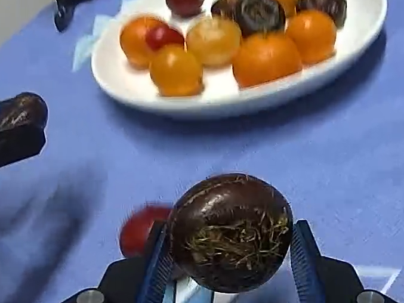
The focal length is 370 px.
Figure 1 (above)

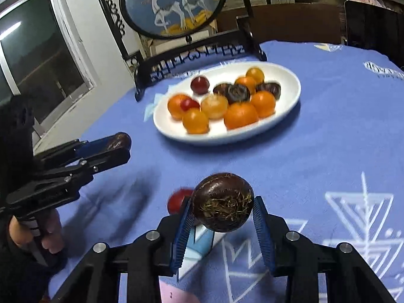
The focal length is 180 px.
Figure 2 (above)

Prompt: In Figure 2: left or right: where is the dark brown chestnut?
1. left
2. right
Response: 2

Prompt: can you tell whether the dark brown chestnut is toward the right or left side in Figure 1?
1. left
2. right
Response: 2

